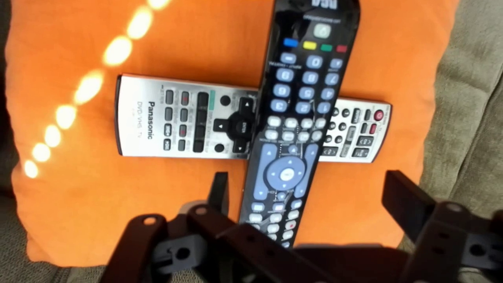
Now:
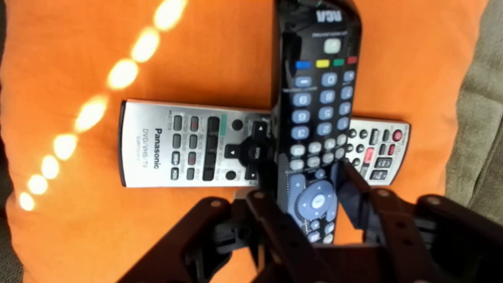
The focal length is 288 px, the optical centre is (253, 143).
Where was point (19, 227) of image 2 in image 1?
[24, 195]
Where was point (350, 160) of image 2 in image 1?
[333, 137]
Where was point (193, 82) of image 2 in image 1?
[185, 59]
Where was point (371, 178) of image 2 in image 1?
[353, 155]
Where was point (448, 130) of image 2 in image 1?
[425, 111]
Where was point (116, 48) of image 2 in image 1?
[113, 26]
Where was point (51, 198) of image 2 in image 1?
[54, 165]
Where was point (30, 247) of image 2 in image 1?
[34, 214]
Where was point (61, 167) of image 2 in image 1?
[63, 136]
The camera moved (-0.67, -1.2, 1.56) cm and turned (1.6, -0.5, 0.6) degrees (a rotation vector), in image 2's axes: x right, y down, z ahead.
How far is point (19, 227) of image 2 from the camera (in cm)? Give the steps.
In image 1: (24, 195)
Lens distortion: small
Without the rotation = (24, 195) rotated by (-1.6, 0.5, -0.6) degrees = (27, 205)
Parallax in y = 205 − 227 = -22 px
Pixels from centre = 205 − 143 = 62 px
Depth = (focal length × move down − pixels from centre × move ahead) ÷ parallax = (288 × (-1.2) − 62 × 1.56) ÷ (-22) = (-345.6 − 96.72) ÷ (-22) = -442.32 ÷ (-22) = 20.1 cm
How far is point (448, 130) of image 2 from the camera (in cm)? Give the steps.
In image 1: (425, 111)
Lens distortion: small
Without the rotation = (425, 111) rotated by (-1.6, 0.5, -0.6) degrees = (428, 117)
Parallax in x = 428 − 448 = -20 px
Pixels from centre = 428 − 253 = 175 px
Depth = (focal length × move right − pixels from centre × move ahead) ÷ parallax = (288 × (-0.67) − 175 × 1.56) ÷ (-20) = (-192.96 − 273) ÷ (-20) = -465.96 ÷ (-20) = 23.3 cm
